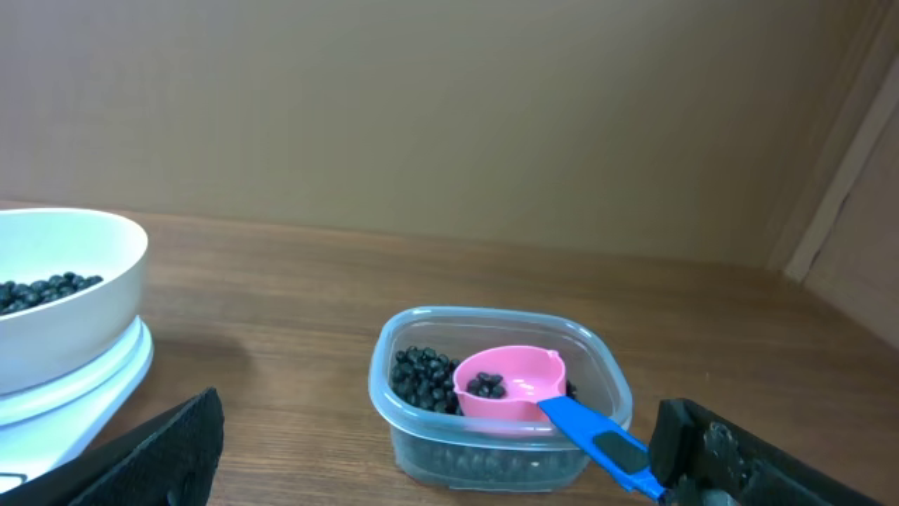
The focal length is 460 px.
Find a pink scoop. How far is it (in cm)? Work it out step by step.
Position in the image: (528, 366)
Edges: (454, 383), (565, 383)
Size in pixels = 565 − 454 = 111 px
Actual size ≈ 7.5 cm
Depth = focal length × actual size / size in pixels = 460 × 7.5 / 111 = 31.1 cm
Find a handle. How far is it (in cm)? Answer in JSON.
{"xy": [594, 433], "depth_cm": 22.7}
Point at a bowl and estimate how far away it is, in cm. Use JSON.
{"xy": [58, 241], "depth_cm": 35.6}
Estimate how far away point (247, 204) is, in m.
0.615
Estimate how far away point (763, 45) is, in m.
0.540
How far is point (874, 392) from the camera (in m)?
0.426
